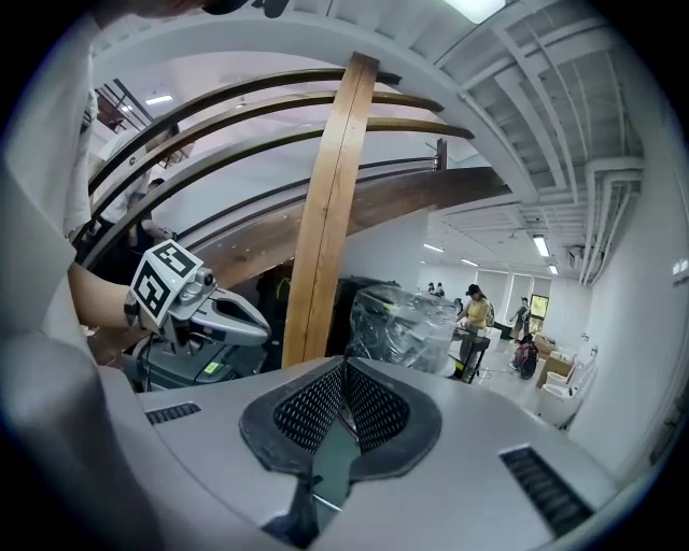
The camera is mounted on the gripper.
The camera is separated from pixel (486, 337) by 6.5ft.
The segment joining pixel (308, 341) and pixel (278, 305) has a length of 2.0ft.
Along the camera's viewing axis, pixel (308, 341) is 1.8ft out.
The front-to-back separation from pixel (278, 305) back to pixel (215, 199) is 1.4ft.
